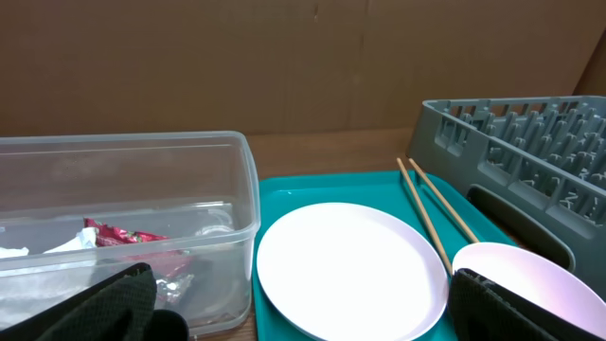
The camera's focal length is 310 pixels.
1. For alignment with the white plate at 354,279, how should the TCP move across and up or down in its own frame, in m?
Right 0.051 metres and down 0.160 metres
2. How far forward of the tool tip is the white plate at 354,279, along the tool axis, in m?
0.158 metres
